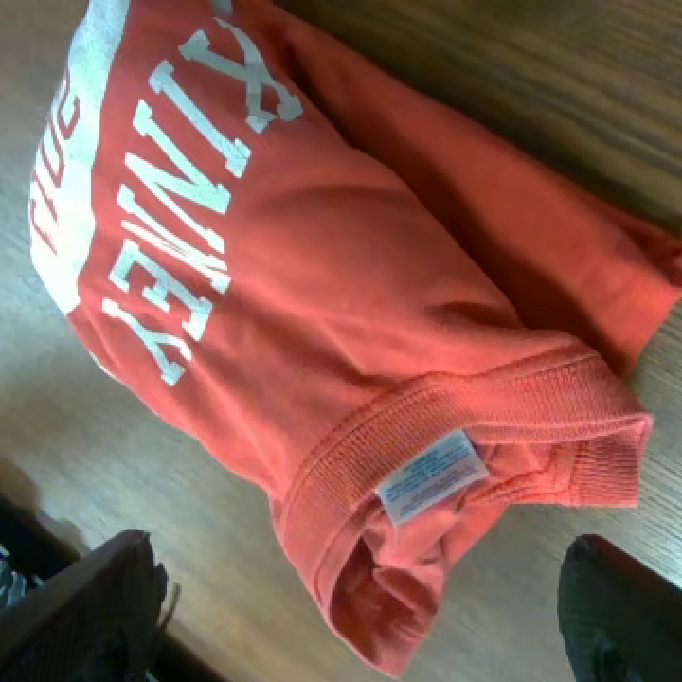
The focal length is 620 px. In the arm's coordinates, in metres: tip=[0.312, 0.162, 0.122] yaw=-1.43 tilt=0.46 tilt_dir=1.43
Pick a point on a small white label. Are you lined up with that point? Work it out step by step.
Small white label: at (446, 466)
Where the gripper would land: (500, 376)
Offset right in the picture ≈ -0.016 m
Offset up in the picture ≈ -0.032 m
Picture right, in the arm's axes = (cos(yaw), sin(yaw)) = (cos(-1.43), sin(-1.43)) = (0.140, -0.990)
Picture up, in the arm's axes = (-sin(yaw), cos(yaw)) = (0.990, 0.140)
Move = offset right × picture right + offset up × picture up = -0.016 × (0.140, -0.990) + (-0.032) × (0.990, 0.140) = (-0.034, 0.011) m
New position = tip + move = (0.312, 0.162) + (-0.034, 0.011) = (0.278, 0.173) m
Length of the move = √((-0.034)² + 0.011²) = 0.036 m
Lined up (within 0.02 m)? 0.036 ≥ 0.02, so no
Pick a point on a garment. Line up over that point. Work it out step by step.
Garment: at (336, 277)
Where the gripper would land: (500, 376)
Offset right in the picture ≈ -0.046 m
Offset up in the picture ≈ 0.027 m
Picture right, in the arm's axes = (cos(yaw), sin(yaw)) = (cos(-1.43), sin(-1.43)) = (0.140, -0.990)
Picture up, in the arm's axes = (-sin(yaw), cos(yaw)) = (0.990, 0.140)
Move = offset right × picture right + offset up × picture up = -0.046 × (0.140, -0.990) + 0.027 × (0.990, 0.140) = (0.020, 0.049) m
New position = tip + move = (0.312, 0.162) + (0.020, 0.049) = (0.332, 0.211) m
Length of the move = √(0.020² + 0.049²) = 0.053 m
Lined up to begin with (within 0.02 m)? 0.053 ≥ 0.02, so no
